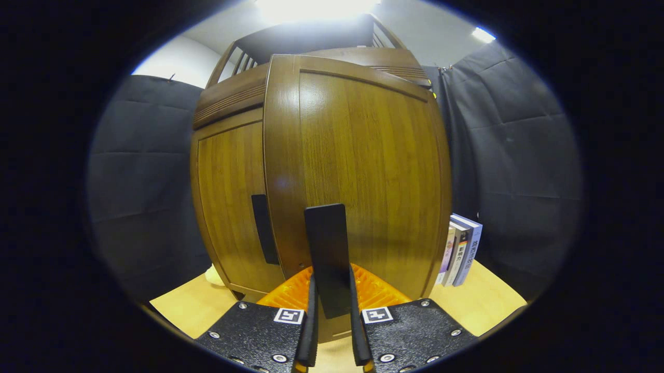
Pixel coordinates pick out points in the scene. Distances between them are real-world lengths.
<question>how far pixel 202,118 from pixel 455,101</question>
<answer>123.7 centimetres</answer>
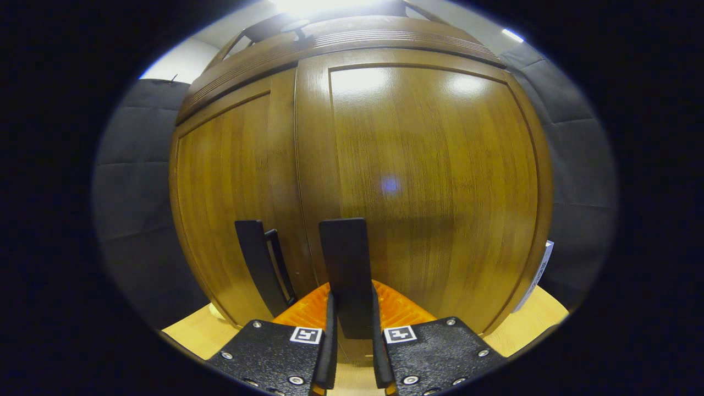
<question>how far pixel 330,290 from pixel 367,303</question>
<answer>3.0 centimetres</answer>
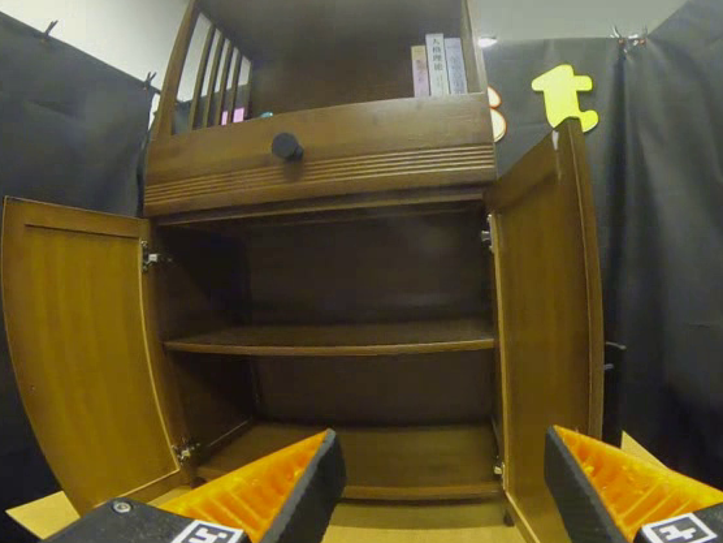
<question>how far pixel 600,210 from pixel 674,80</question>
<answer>50.2 centimetres</answer>
